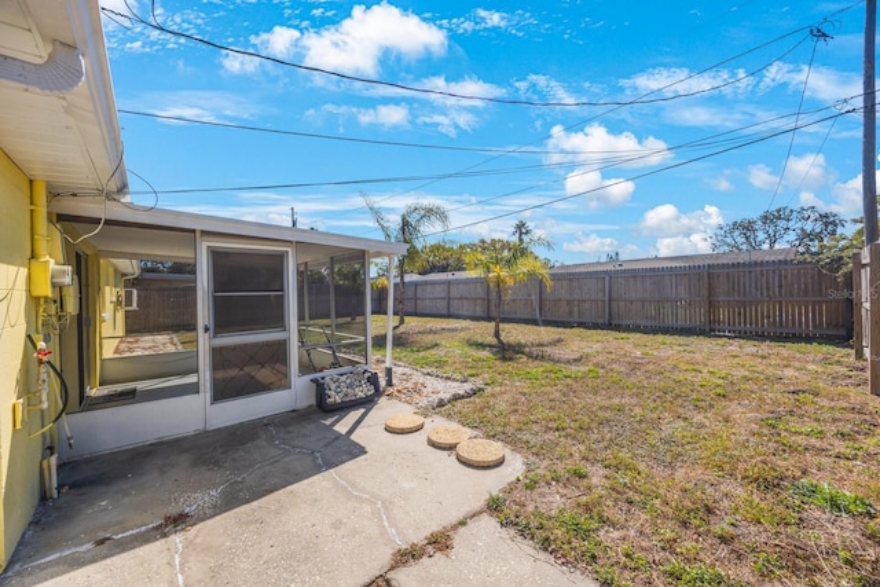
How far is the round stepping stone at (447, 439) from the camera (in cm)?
343.2
